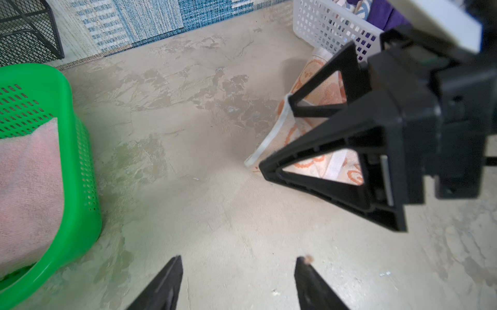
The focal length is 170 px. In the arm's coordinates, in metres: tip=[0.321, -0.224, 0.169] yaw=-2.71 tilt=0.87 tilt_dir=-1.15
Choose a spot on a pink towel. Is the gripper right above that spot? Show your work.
Pink towel: pixel (31, 190)
Going straight down, the gripper lands at: (234, 237)
Gap right in the image: about -0.261 m
Gap up in the image: about 0.054 m
Image right, in the arm's axes = (cos(yaw), sin(yaw)) = (cos(-2.71), sin(-2.71)) = (-0.908, -0.418)
Image up, in the arm's axes = (-sin(yaw), cos(yaw)) = (0.418, -0.908)
Move = gap right * image right + gap up * image up = -0.261 * (-0.908, -0.418) + 0.054 * (0.418, -0.908) = (0.260, 0.060) m
Goal = tip + move = (0.321, -0.224) + (0.260, 0.060) = (0.581, -0.164) m
Length of the move = sqrt(0.260^2 + 0.060^2) = 0.267 m
Lined up (within 0.02 m)? 0.267 >= 0.02, so no
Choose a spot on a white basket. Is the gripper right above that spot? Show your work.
White basket: pixel (325, 24)
Going straight down, the gripper lands at: (234, 237)
Gap right in the image: about 0.176 m
Gap up in the image: about 0.355 m
Image right, in the arm's axes = (cos(yaw), sin(yaw)) = (cos(-2.71), sin(-2.71)) = (-0.908, -0.418)
Image up, in the arm's axes = (-sin(yaw), cos(yaw)) = (0.418, -0.908)
Move = gap right * image right + gap up * image up = 0.176 * (-0.908, -0.418) + 0.355 * (0.418, -0.908) = (-0.011, -0.396) m
Goal = tip + move = (0.321, -0.224) + (-0.011, -0.396) = (0.310, -0.620) m
Length of the move = sqrt((-0.011)^2 + (-0.396)^2) = 0.396 m
Lined up (within 0.02 m)? 0.396 >= 0.02, so no
